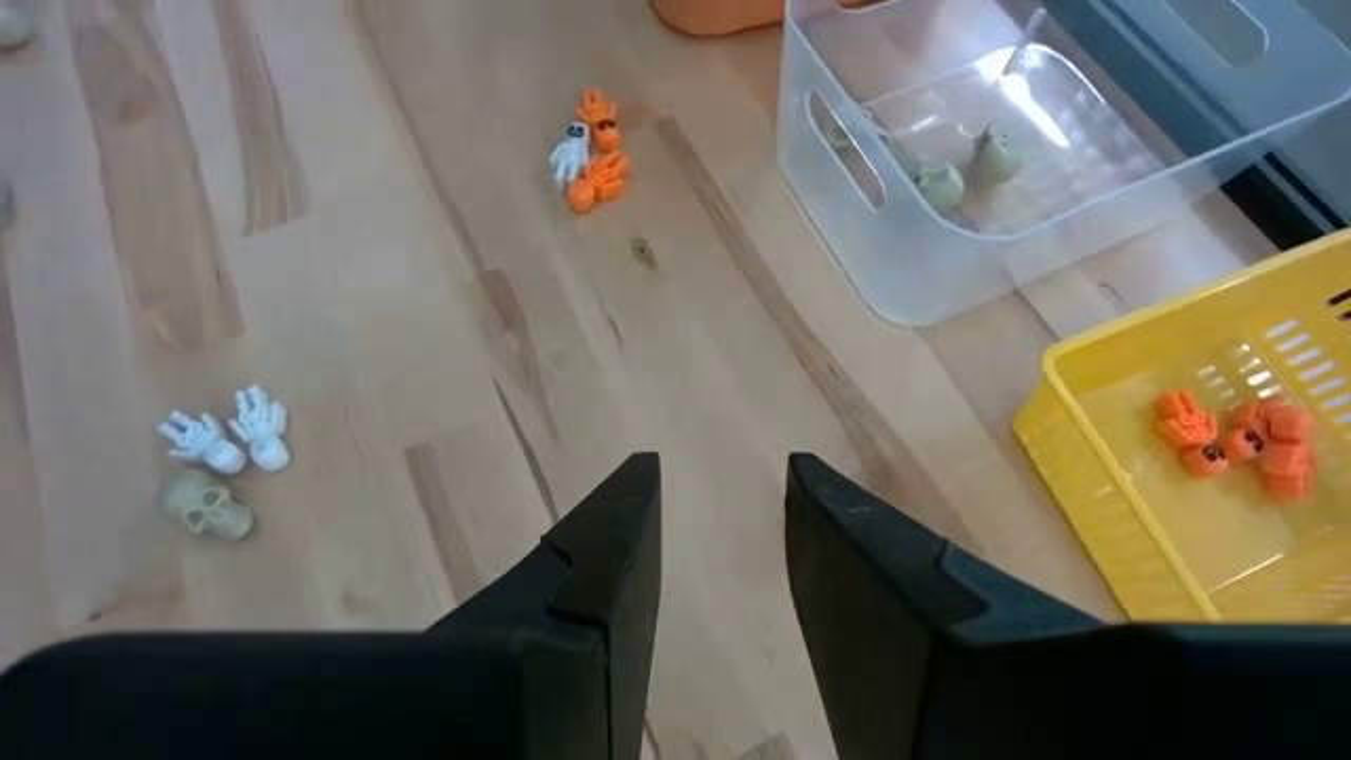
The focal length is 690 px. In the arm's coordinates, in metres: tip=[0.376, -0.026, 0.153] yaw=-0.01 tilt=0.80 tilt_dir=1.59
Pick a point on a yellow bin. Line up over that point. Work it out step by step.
Yellow bin: pixel (1212, 552)
Spot straight below the gripper: (707, 610)
Error right in the image ≈ 0.196 m
Error up in the image ≈ 0.022 m
Image right, in the arm's axes = (cos(yaw), sin(yaw)) = (cos(-0.01), sin(-0.01)) = (1.000, -0.010)
Image up, in the arm's axes = (-sin(yaw), cos(yaw)) = (0.010, 1.000)
Move = error right × image right + error up × image up = 0.196 × (1.000, -0.010) + 0.022 × (0.010, 1.000) = (0.196, 0.020) m
Goal = tip + move = (0.376, -0.026) + (0.196, 0.020) = (0.572, -0.006) m
Length of the move = √(0.196² + 0.020²) = 0.197 m
Lined up already (within 0.02 m)? 0.197 ≥ 0.02, so no
